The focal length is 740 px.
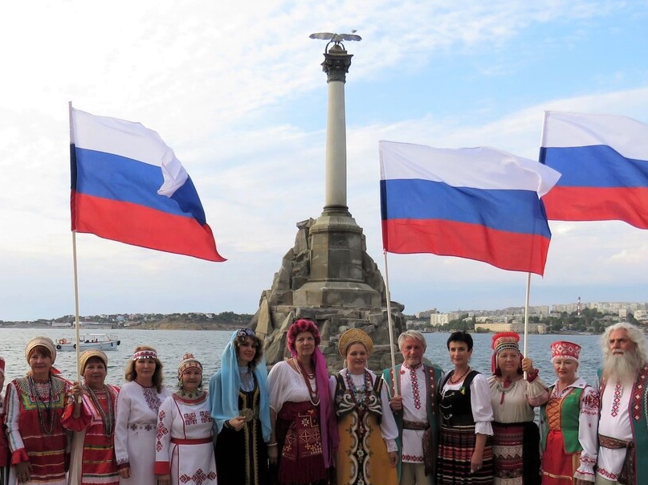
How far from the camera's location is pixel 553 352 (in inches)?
223

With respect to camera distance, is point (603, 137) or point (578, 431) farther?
point (603, 137)

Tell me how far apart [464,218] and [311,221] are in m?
22.6

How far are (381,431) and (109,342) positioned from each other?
210ft

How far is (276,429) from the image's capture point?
5.49 meters

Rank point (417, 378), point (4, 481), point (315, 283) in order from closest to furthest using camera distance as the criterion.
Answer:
1. point (4, 481)
2. point (417, 378)
3. point (315, 283)

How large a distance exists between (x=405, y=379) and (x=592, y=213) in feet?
7.02

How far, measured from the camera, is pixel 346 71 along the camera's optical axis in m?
28.1

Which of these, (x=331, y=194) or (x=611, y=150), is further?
(x=331, y=194)

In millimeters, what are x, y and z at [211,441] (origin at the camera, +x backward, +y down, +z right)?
(-5347, 1474, -833)

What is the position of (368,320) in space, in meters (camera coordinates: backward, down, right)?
(-25.01, 2.68, 1.52)

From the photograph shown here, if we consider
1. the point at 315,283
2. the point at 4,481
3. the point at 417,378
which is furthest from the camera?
the point at 315,283

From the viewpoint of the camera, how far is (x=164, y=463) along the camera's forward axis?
204 inches

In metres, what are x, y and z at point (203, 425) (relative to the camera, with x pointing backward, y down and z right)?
(-5.32, 1.35, -0.89)

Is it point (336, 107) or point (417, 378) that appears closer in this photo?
point (417, 378)

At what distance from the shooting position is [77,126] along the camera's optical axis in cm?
619

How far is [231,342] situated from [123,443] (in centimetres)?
107

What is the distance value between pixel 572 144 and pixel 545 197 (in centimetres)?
49

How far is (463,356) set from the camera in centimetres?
570

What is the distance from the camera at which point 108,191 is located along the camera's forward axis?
6.16 meters

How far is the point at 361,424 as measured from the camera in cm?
560

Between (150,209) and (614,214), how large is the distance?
3921 millimetres

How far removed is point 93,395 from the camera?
17.3 ft
